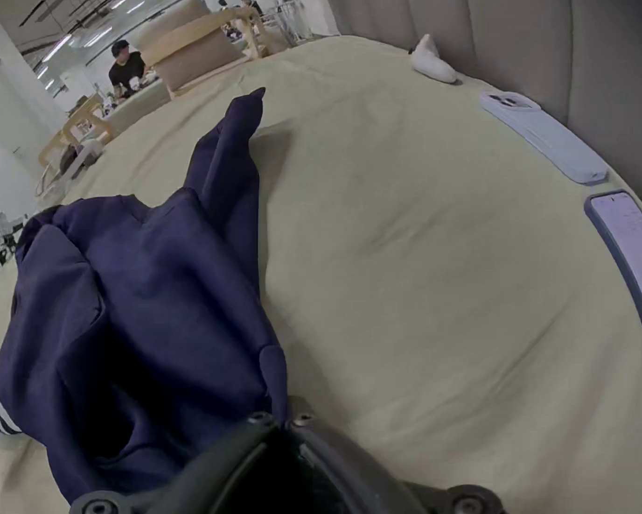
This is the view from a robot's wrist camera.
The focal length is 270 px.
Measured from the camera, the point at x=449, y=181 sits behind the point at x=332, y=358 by 55 millimetres.
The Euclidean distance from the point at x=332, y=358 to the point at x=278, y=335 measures 33 millimetres.
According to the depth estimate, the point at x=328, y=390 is 116 millimetres from the camera.
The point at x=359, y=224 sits 173 millimetres from the camera.
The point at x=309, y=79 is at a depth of 388 millimetres.
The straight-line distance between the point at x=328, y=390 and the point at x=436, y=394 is 51 millimetres.
